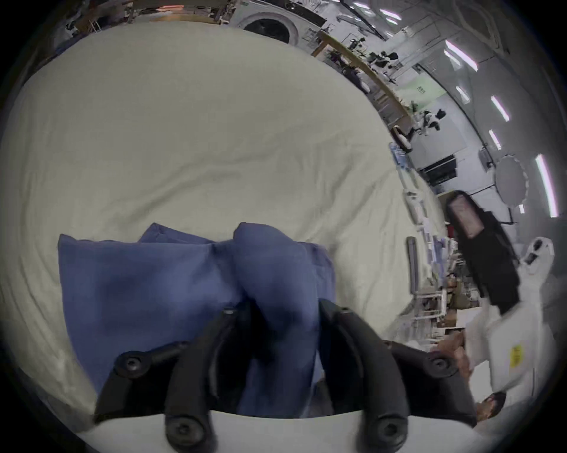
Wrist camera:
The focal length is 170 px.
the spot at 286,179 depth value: 8.0 in
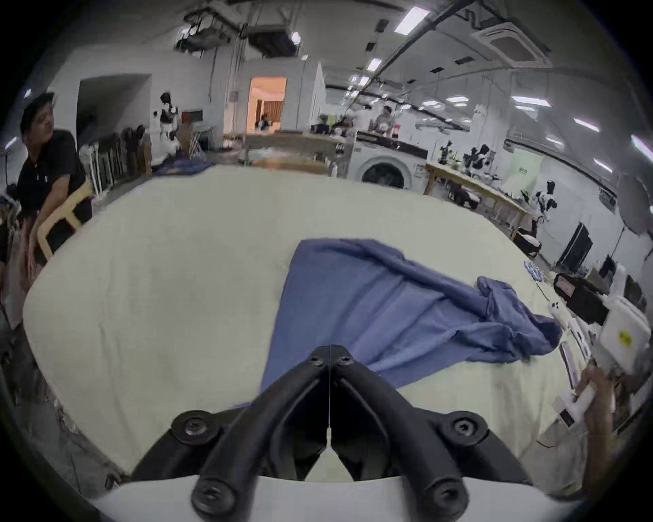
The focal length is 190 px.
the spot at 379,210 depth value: 25.0 in
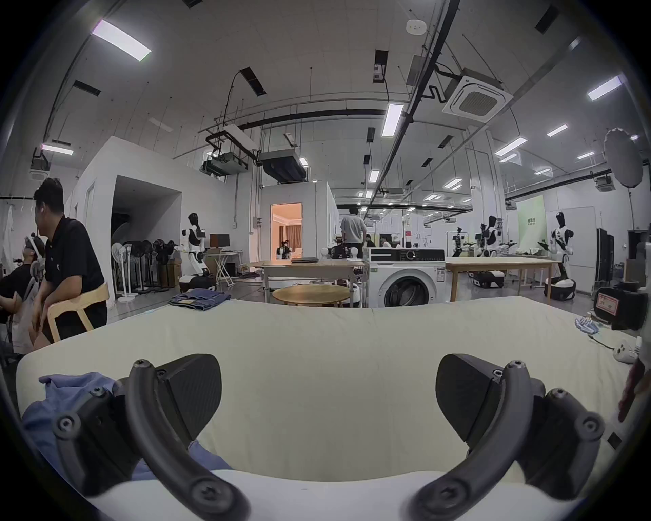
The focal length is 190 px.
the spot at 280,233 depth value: 269.9 in
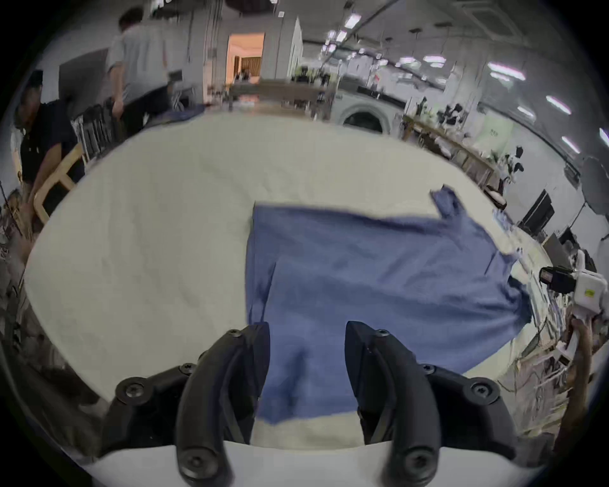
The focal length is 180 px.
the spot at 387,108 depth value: 41.4 in
